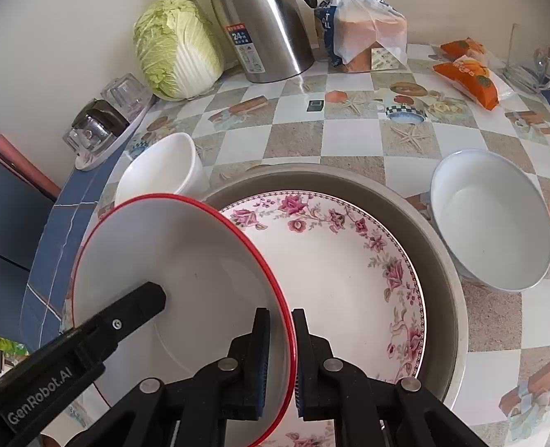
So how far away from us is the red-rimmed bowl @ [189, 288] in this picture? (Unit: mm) Roughly 138 millimetres.
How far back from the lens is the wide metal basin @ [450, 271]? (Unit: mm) Roughly 118 millimetres.
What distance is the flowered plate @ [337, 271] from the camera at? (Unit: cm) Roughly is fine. Roughly 17 centimetres.
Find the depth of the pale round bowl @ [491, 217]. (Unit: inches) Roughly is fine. Roughly 6 inches.
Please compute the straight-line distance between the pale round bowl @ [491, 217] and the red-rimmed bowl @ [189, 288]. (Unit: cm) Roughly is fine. Roughly 24 centimetres.
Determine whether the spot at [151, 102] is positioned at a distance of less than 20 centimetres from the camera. No.
